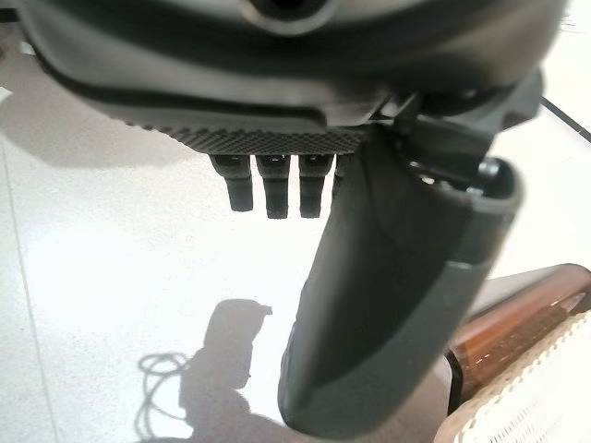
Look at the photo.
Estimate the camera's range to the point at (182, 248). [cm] 68.8 cm.
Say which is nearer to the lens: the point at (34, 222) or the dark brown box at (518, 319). The dark brown box at (518, 319).
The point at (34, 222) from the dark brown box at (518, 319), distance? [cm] 86.7 cm.
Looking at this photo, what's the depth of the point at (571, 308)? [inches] 12.6 in.
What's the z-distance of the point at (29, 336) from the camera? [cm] 54.5 cm.
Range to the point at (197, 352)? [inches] 23.5 in.
